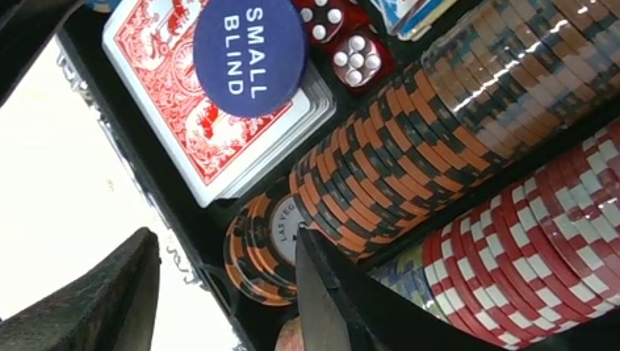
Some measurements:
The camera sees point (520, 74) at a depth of 14.2 cm.
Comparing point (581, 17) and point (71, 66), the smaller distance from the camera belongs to point (581, 17).
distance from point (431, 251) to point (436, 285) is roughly 1.1 cm
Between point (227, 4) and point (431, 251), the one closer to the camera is point (431, 251).
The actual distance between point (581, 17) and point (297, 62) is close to 8.6 cm.
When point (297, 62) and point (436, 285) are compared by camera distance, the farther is point (297, 62).
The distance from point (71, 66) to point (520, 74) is 19.1 cm.
